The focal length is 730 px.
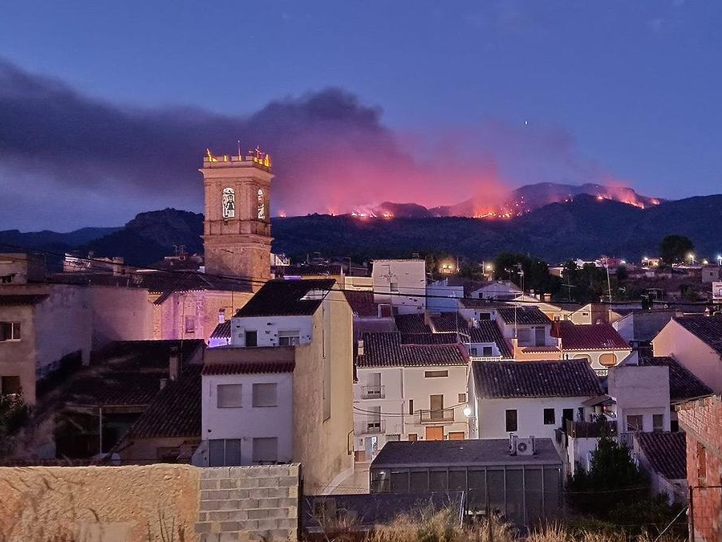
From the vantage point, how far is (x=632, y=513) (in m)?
14.4

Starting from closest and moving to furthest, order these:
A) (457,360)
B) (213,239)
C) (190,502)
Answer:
(190,502) → (457,360) → (213,239)

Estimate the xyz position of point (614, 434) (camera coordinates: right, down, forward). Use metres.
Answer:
(7.00, 4.53, 20.24)

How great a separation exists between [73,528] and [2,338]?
18.0m

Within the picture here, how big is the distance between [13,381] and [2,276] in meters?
4.57

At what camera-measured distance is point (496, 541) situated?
8.27 metres

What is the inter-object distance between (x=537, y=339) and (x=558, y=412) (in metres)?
10.3

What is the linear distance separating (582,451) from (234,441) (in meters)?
9.91

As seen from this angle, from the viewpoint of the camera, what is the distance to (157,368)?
84.0ft

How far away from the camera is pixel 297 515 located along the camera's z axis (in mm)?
8106

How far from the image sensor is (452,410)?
31475 millimetres

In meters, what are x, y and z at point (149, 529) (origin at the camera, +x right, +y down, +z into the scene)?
(-2.20, 2.68, 7.57)

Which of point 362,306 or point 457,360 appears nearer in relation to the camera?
point 457,360

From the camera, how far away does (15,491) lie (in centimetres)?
775

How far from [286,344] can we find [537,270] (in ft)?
195

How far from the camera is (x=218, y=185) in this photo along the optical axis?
168 ft

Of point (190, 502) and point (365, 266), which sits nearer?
point (190, 502)

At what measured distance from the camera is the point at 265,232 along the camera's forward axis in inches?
2064

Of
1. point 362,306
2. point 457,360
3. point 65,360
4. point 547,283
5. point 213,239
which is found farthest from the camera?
point 547,283

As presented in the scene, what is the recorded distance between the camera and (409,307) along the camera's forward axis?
4730 centimetres

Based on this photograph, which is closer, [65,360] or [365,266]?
[65,360]

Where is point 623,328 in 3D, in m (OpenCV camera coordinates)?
(16.33, 3.59, 45.47)

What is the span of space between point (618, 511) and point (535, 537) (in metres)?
7.32
